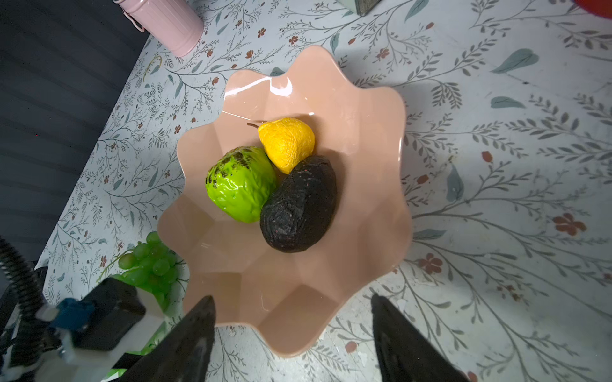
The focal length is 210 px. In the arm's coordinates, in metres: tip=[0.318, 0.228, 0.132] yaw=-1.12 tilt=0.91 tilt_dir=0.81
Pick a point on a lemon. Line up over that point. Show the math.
Lemon: at (287, 144)
Spot straight below the gripper: (334, 295)
Error right in the picture ≈ -0.032 m
Error up in the picture ≈ 0.120 m
Picture right, in the arm's axes = (cos(yaw), sin(yaw)) = (cos(-1.12), sin(-1.12)) = (0.436, -0.900)
Picture up, in the arm's axes = (-sin(yaw), cos(yaw)) = (0.900, 0.436)
Move = error right × picture right + error up × picture up = -0.032 × (0.436, -0.900) + 0.120 × (0.900, 0.436) = (0.094, 0.081) m
Target = tip + move = (0.318, 0.228) + (0.094, 0.081) = (0.412, 0.309) m
Distance to move = √(0.094² + 0.081²) = 0.124 m
Lined up already (within 0.02 m)? 0.124 ≥ 0.02, so no
